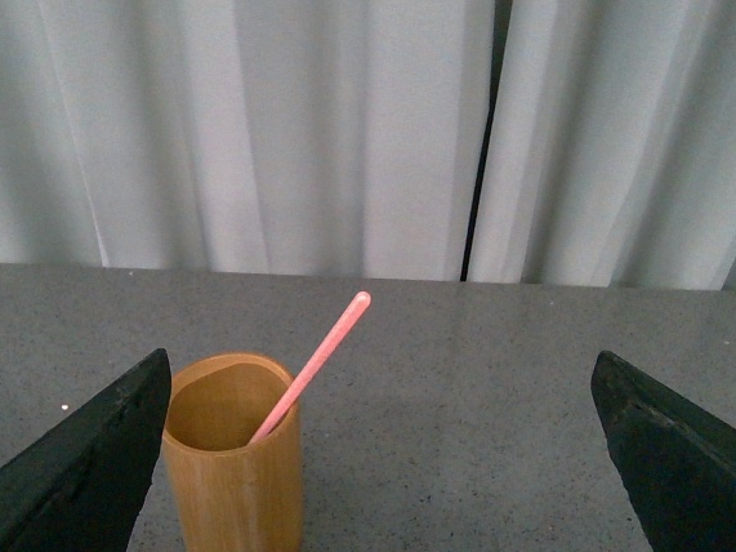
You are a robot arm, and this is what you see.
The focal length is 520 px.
pre-approach TCP alignment for the cup (inches; count right and down as positive):
[-2.2, +7.0]
axial distance tip to the cup (inches):
3.7
